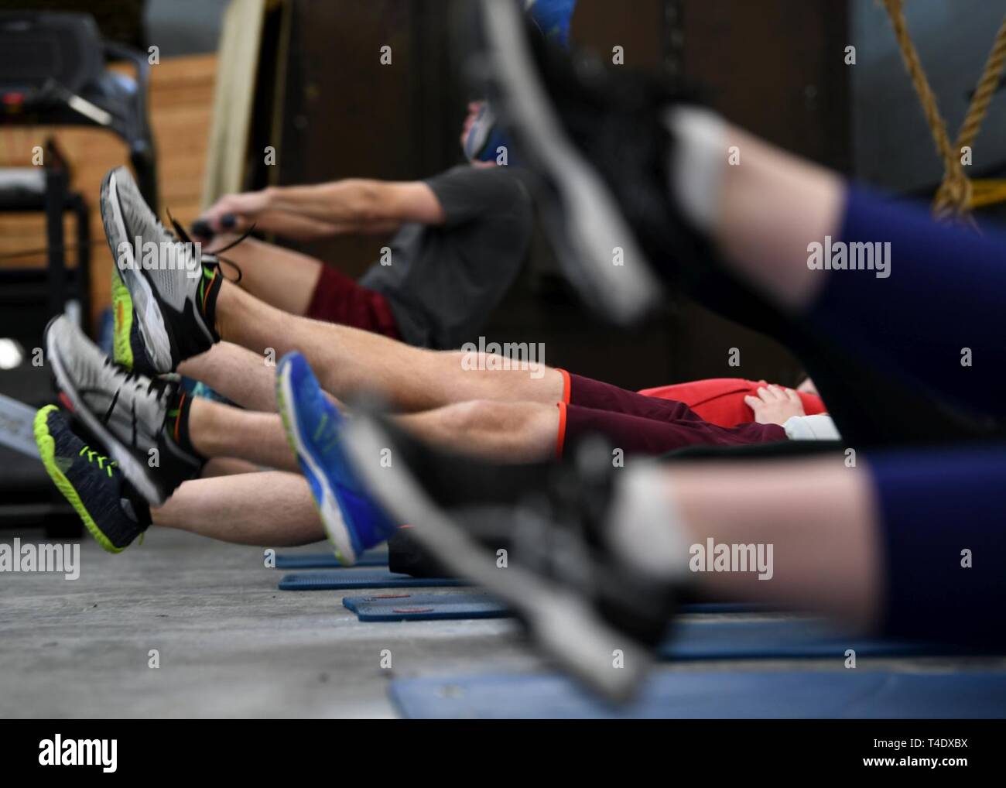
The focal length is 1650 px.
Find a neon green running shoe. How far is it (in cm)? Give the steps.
Position in the image: (90, 483)
Endpoints: (36, 414), (133, 539)
Apparent size = sqrt((133 - 36)^2 + (539 - 414)^2) = 158 px
Actual size: about 21.9 cm
Distance = focal length * actual size / apparent size = 1650 * 21.9 / 158 = 228.7 cm
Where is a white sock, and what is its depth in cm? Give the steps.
Position in the image: (697, 163)
Endpoints: (693, 107), (703, 231)
Apparent size = sqrt((703 - 693)^2 + (231 - 107)^2) = 124 px
Actual size: about 10.5 cm
Distance = focal length * actual size / apparent size = 1650 * 10.5 / 124 = 139.7 cm
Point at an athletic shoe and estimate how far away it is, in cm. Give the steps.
Position in the image: (538, 549)
Endpoints: (354, 416), (656, 642)
Apparent size = sqrt((656 - 354)^2 + (642 - 416)^2) = 377 px
Actual size: about 30.6 cm
Distance = focal length * actual size / apparent size = 1650 * 30.6 / 377 = 133.9 cm
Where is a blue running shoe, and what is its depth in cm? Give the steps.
Position in the image: (328, 463)
Endpoints: (284, 356), (364, 549)
Apparent size = sqrt((364 - 284)^2 + (549 - 356)^2) = 209 px
Actual size: about 22.3 cm
Distance = focal length * actual size / apparent size = 1650 * 22.3 / 209 = 176.1 cm
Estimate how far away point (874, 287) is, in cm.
141.4
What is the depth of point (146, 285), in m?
2.14
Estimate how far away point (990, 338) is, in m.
1.45
